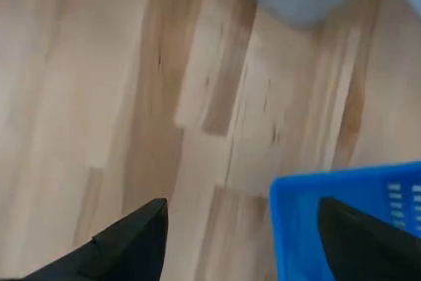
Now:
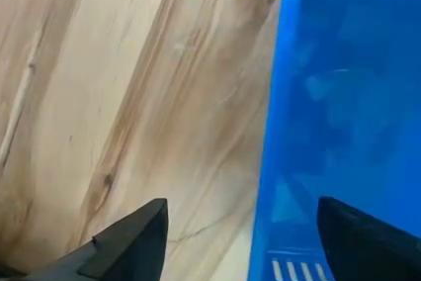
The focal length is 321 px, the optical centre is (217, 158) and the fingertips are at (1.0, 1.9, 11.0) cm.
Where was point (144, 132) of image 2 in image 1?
out of view
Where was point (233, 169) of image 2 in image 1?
out of view
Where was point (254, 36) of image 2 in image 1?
[261, 221]
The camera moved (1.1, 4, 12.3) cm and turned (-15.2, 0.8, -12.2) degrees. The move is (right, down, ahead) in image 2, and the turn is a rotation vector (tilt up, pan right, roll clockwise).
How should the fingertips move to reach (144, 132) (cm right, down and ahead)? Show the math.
Same point in image 1: out of view, so can't triangulate
Estimated depth: about 14.9 cm
Right of the camera = (x - centre x) * depth / focal length = (144 - 217) * 14.9 / 321 = -3.4 cm
Down from the camera = (y - centre y) * depth / focal length = (132 - 158) * 14.9 / 321 = -1.2 cm
Offset = (right, down, depth) - fingertips = (-3.4, -1.2, 14.9) - (1.0, 1.9, 11.0) = (-4.4, -3.1, 3.9) cm
Between the fingers? no
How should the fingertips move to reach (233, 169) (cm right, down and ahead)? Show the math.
Same point in image 1: out of view, so can't triangulate
Estimated depth: about 15.5 cm
Right of the camera = (x - centre x) * depth / focal length = (233 - 217) * 15.5 / 321 = 0.8 cm
Down from the camera = (y - centre y) * depth / focal length = (169 - 158) * 15.5 / 321 = 0.5 cm
Offset = (right, down, depth) - fingertips = (0.8, 0.5, 15.5) - (1.0, 1.9, 11.0) = (-0.2, -1.4, 4.5) cm
Between the fingers? no
